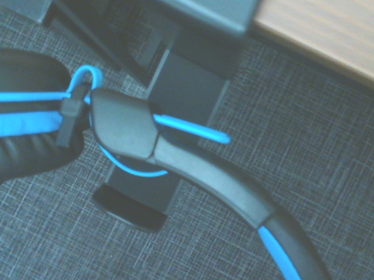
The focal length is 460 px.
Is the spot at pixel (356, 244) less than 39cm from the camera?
Nope
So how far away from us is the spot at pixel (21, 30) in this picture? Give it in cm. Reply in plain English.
Seen from the camera, the spot at pixel (21, 30) lies at a depth of 93.7cm.
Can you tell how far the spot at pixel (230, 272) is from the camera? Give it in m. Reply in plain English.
Measured from the camera, the spot at pixel (230, 272) is 0.900m away.
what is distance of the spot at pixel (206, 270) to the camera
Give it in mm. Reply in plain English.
The camera sees the spot at pixel (206, 270) at a depth of 902mm.
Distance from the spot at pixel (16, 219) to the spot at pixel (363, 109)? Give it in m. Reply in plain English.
Taking depth into account, the spot at pixel (363, 109) and the spot at pixel (16, 219) are 0.694m apart.
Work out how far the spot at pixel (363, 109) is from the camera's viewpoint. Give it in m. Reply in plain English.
The spot at pixel (363, 109) is at a depth of 0.873m.
